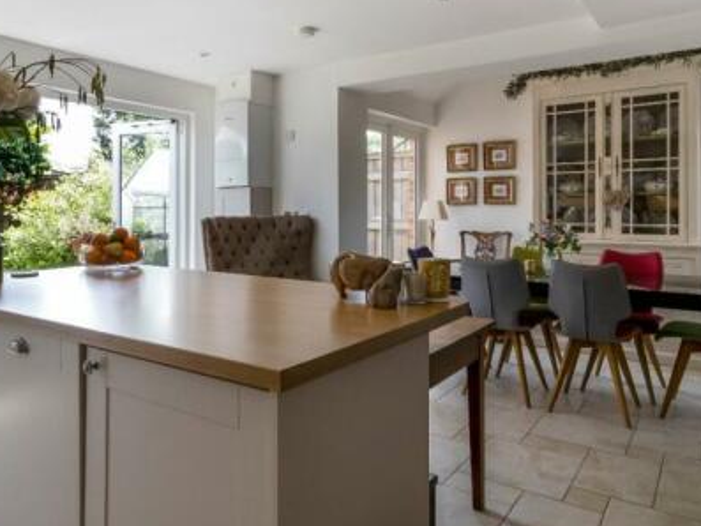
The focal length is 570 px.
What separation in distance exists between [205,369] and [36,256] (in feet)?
20.1

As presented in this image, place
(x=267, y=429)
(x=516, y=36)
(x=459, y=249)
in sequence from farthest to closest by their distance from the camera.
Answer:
(x=459, y=249)
(x=516, y=36)
(x=267, y=429)

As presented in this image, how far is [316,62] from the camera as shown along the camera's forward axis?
478cm

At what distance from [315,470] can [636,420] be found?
9.09ft

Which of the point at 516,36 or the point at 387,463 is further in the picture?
the point at 516,36

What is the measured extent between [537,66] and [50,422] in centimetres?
392

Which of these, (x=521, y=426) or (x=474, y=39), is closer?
(x=521, y=426)

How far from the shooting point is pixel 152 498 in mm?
1220

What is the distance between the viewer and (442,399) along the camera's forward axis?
3.64 meters

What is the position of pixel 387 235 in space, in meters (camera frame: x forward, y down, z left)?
(6.16, -0.31, -0.39)

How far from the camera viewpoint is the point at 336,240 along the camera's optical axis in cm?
496

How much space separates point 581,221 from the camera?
17.6ft

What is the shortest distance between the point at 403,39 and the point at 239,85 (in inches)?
63.8

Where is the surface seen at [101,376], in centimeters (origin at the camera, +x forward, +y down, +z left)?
(129, 25, 56)

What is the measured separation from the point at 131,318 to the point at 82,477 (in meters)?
0.38

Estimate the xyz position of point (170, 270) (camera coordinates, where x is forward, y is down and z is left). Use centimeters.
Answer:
(252, 3, 81)

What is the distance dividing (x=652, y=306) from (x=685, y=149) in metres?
2.24

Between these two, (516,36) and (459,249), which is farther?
(459,249)

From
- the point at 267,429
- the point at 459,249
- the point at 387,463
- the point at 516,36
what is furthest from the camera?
the point at 459,249

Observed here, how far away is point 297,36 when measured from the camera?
13.1ft

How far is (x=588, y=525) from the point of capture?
2223mm

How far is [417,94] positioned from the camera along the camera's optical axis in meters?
5.92

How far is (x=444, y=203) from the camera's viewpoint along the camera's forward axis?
238 inches
